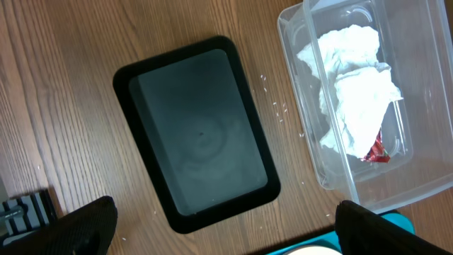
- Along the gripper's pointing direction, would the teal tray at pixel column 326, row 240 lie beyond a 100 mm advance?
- yes
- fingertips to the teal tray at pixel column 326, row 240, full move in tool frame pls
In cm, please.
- right by 18.7 cm, then down by 30.5 cm, then forward by 22.2 cm
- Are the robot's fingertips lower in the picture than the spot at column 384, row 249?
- no
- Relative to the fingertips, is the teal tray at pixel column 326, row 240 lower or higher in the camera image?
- lower
